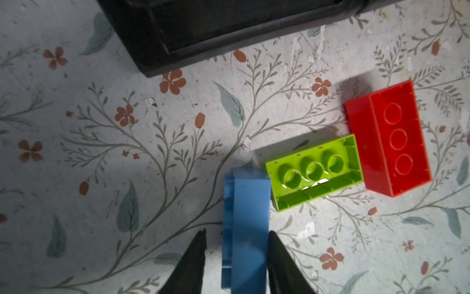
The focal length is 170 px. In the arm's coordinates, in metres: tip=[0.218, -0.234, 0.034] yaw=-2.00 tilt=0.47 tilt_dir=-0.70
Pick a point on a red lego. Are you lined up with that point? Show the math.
Red lego: at (382, 113)
Where the gripper would land: (234, 240)
Gap right in the image ≈ 0.094 m
Gap up in the image ≈ 0.068 m
Image right, in the arm's axes = (cos(yaw), sin(yaw)) = (cos(-2.00), sin(-2.00)) = (-0.416, -0.909)
Image up, in the arm's axes = (-sin(yaw), cos(yaw)) = (0.909, -0.416)
Move = gap right * image right + gap up * image up = 0.094 * (-0.416, -0.909) + 0.068 * (0.909, -0.416) = (0.023, -0.114) m
Goal = tip + move = (0.218, -0.234) + (0.023, -0.114) = (0.241, -0.348) m
Distance to move = sqrt(0.023^2 + (-0.114)^2) = 0.116 m
Lined up (within 0.02 m)? 0.116 >= 0.02, so no
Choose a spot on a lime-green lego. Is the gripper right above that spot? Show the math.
Lime-green lego: at (312, 173)
Where the gripper would land: (234, 240)
Gap right in the image ≈ 0.056 m
Gap up in the image ≈ 0.032 m
Image right, in the arm's axes = (cos(yaw), sin(yaw)) = (cos(-2.00), sin(-2.00)) = (-0.416, -0.909)
Image up, in the arm's axes = (-sin(yaw), cos(yaw)) = (0.909, -0.416)
Move = gap right * image right + gap up * image up = 0.056 * (-0.416, -0.909) + 0.032 * (0.909, -0.416) = (0.006, -0.064) m
Goal = tip + move = (0.218, -0.234) + (0.006, -0.064) = (0.224, -0.298) m
Distance to move = sqrt(0.006^2 + (-0.064)^2) = 0.064 m
Lined up (within 0.02 m)? 0.064 >= 0.02, so no
